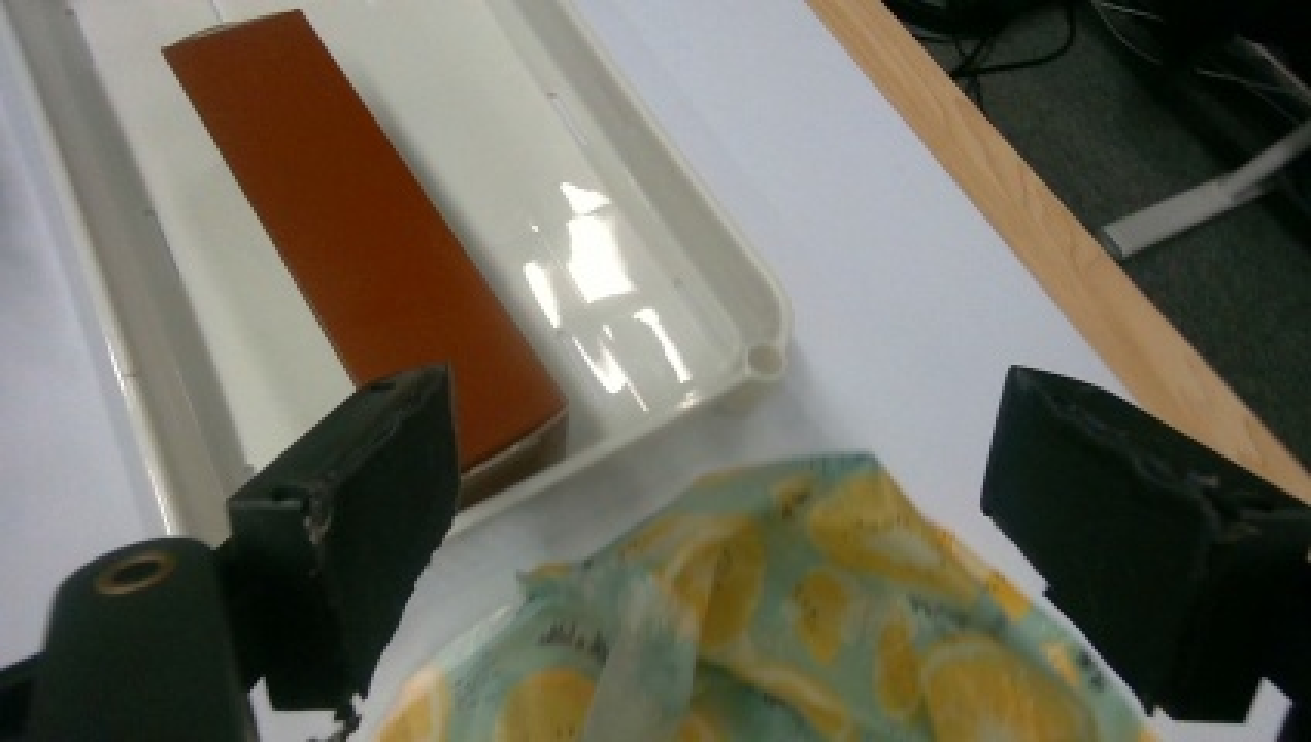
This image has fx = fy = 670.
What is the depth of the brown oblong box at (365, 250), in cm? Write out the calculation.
True span ~ 4.7 cm
Edge pixels: (304, 292), (435, 204)
Apparent span = sqrt((435 - 304)**2 + (292 - 204)**2) = 158 px
Distance from the camera = focal length * true span / apparent span = 670 * 4.7 / 158 = 19.9 cm
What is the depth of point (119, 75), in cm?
28.0
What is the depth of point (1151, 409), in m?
0.33
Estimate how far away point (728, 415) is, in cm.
26.6
